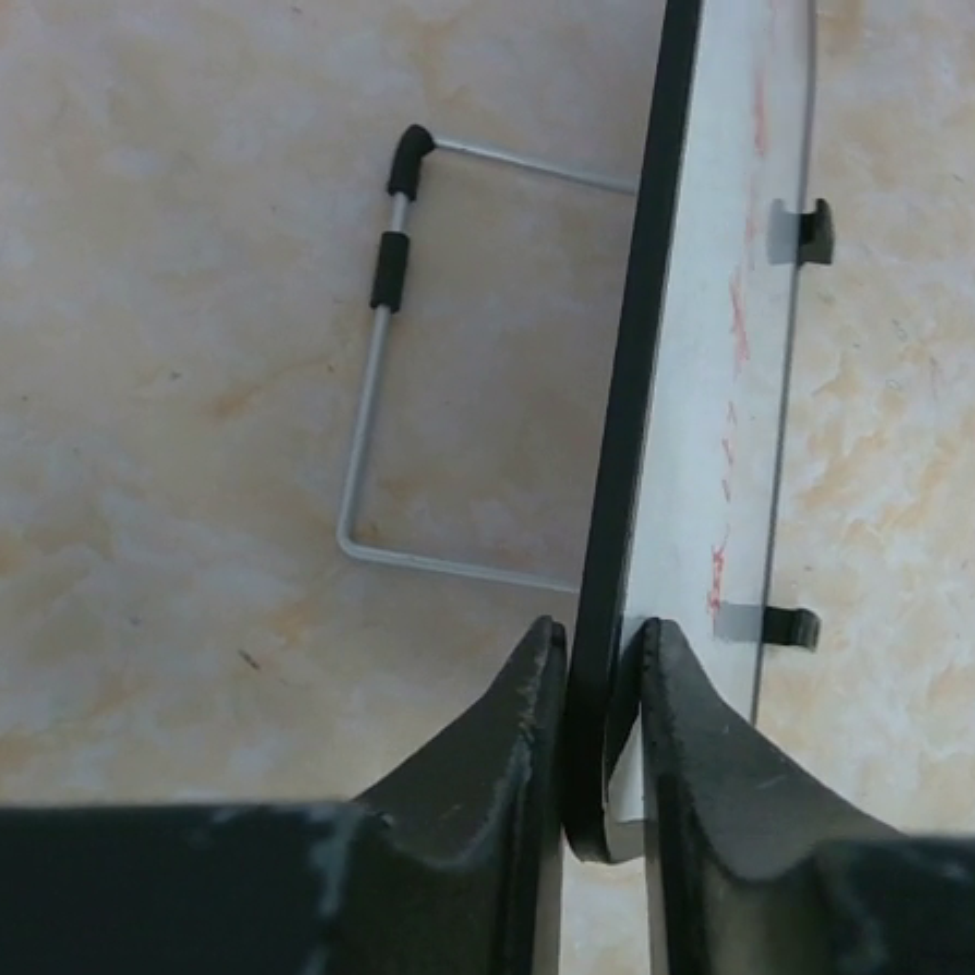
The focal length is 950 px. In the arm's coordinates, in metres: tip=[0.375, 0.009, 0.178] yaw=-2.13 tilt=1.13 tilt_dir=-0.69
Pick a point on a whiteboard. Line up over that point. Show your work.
Whiteboard: at (688, 478)
Going straight down, the gripper lands at: (463, 704)
Error right in the picture ≈ 0.016 m
Error up in the picture ≈ 0.029 m
Picture right, in the arm's axes = (cos(yaw), sin(yaw)) = (cos(-2.13), sin(-2.13)) = (-0.531, -0.848)
Picture up, in the arm's axes = (-sin(yaw), cos(yaw)) = (0.848, -0.531)
Move = error right × picture right + error up × picture up = 0.016 × (-0.531, -0.848) + 0.029 × (0.848, -0.531) = (0.016, -0.029) m
Goal = tip + move = (0.375, 0.009) + (0.016, -0.029) = (0.391, -0.020) m
Distance to move = √(0.016² + (-0.029)²) = 0.033 m
Lined up before the move (within 0.02 m)? 0.033 ≥ 0.02, so no
